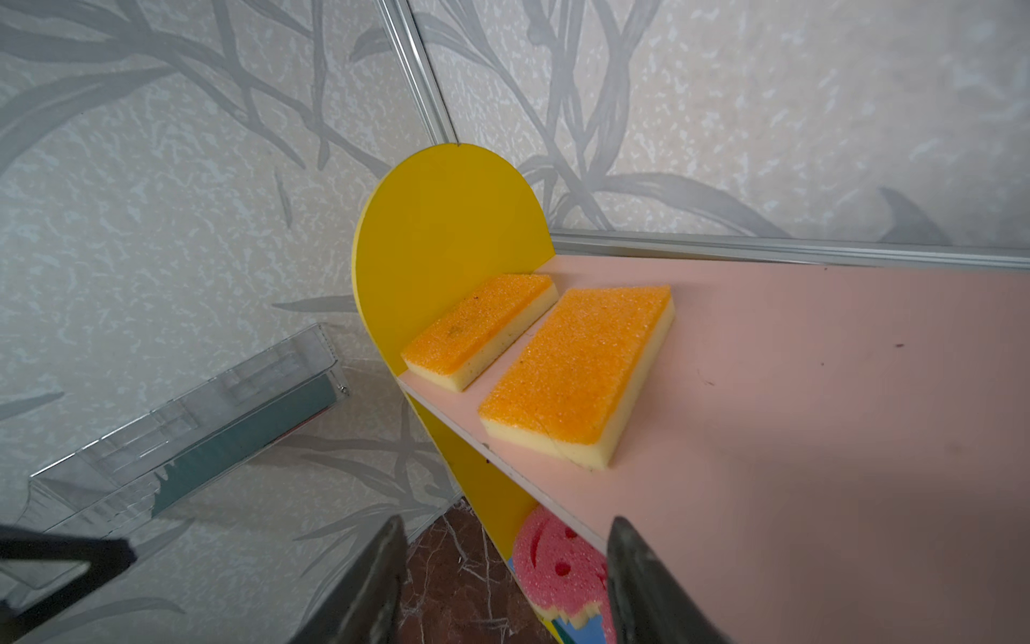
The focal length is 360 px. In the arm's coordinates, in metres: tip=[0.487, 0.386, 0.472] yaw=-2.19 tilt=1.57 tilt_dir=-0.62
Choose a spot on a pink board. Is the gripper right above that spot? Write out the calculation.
Pink board: at (817, 477)
Where the gripper would land: (552, 637)
Error right in the picture ≈ 0.100 m
Error up in the picture ≈ 0.027 m
Picture right, in the arm's axes = (cos(yaw), sin(yaw)) = (cos(-2.19), sin(-2.19)) = (-0.580, -0.814)
Picture up, in the arm's axes = (-sin(yaw), cos(yaw)) = (0.814, -0.580)
Move = error right × picture right + error up × picture up = 0.100 × (-0.580, -0.814) + 0.027 × (0.814, -0.580) = (-0.036, -0.097) m
New position = tip + move = (0.487, 0.386) + (-0.036, -0.097) = (0.451, 0.289) m
Distance to move = √((-0.036)² + (-0.097)²) = 0.103 m
Lined up (within 0.02 m)? 0.103 ≥ 0.02, so no
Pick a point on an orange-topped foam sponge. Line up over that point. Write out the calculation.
Orange-topped foam sponge: at (559, 403)
Where the gripper would land: (552, 637)
Error right in the picture ≈ 0.020 m
Error up in the picture ≈ 0.076 m
Picture right, in the arm's axes = (cos(yaw), sin(yaw)) = (cos(-2.19), sin(-2.19)) = (-0.580, -0.814)
Picture up, in the arm's axes = (-sin(yaw), cos(yaw)) = (0.814, -0.580)
Move = error right × picture right + error up × picture up = 0.020 × (-0.580, -0.814) + 0.076 × (0.814, -0.580) = (0.050, -0.060) m
New position = tip + move = (0.487, 0.386) + (0.050, -0.060) = (0.537, 0.326) m
Distance to move = √(0.050² + (-0.060)²) = 0.078 m
Lined up before moving (within 0.02 m)? 0.078 ≥ 0.02, so no
